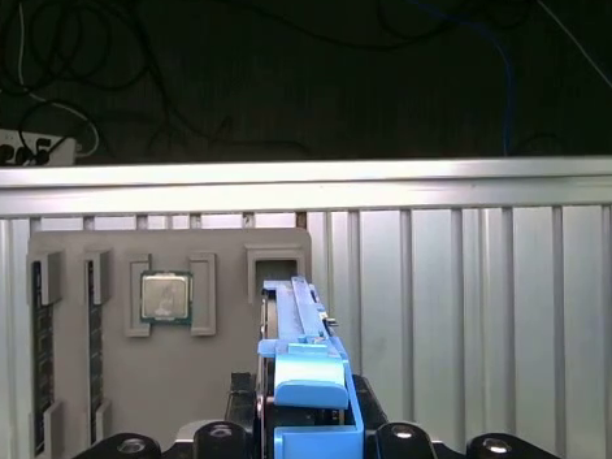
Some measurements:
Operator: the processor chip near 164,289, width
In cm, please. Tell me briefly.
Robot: Something like 3.4 cm.
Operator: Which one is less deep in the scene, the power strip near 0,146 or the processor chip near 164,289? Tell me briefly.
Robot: Should be the processor chip.
